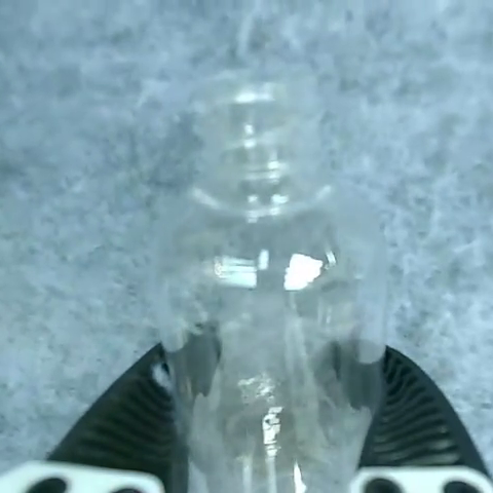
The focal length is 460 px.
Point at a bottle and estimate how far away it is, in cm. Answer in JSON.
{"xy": [271, 269], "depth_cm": 9.8}
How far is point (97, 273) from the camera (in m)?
0.109
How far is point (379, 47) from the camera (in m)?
0.083
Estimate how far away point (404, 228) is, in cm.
9.9
